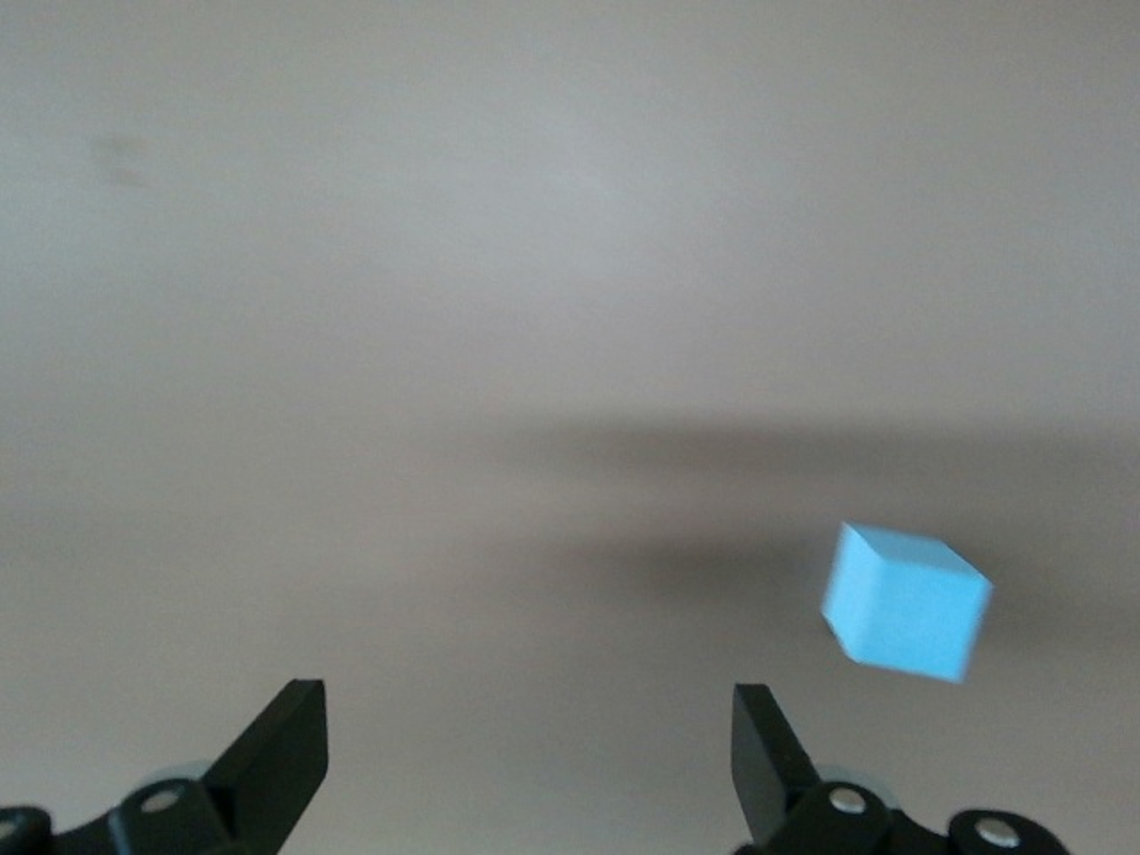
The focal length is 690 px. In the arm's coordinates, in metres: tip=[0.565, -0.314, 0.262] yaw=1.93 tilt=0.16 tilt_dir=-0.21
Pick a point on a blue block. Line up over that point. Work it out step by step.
Blue block: at (903, 599)
Where the gripper would land: (596, 441)
Error right in the image ≈ 0.171 m
Error up in the image ≈ -0.078 m
Image right, in the arm's axes = (cos(yaw), sin(yaw)) = (cos(1.93), sin(1.93)) = (-0.352, 0.936)
Image up, in the arm's axes = (-sin(yaw), cos(yaw)) = (-0.936, -0.352)
Move = error right · image right + error up · image up = 0.171 · (-0.352, 0.936) + (-0.078) · (-0.936, -0.352) = (0.013, 0.188) m
New position = tip + move = (0.565, -0.314) + (0.013, 0.188) = (0.578, -0.126) m
Length of the move = √(0.013² + 0.188²) = 0.188 m
Lined up already (within 0.02 m)? 0.188 ≥ 0.02, so no
